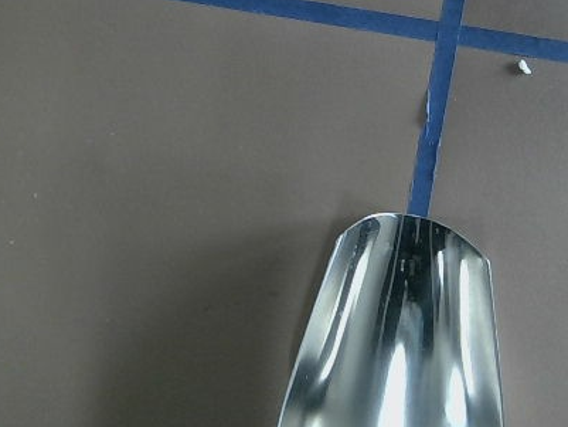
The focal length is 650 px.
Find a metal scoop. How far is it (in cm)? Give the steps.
Pixel: (393, 412)
Endpoints: (298, 355), (497, 355)
Size in pixels = 497 - 298 = 199 px
Actual size ≈ 9.0 cm
Distance = focal length × actual size / size in pixels = 650 × 9.0 / 199 = 29.4 cm
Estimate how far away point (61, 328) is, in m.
0.32
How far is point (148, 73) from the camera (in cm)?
31.9
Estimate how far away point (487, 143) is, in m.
0.31
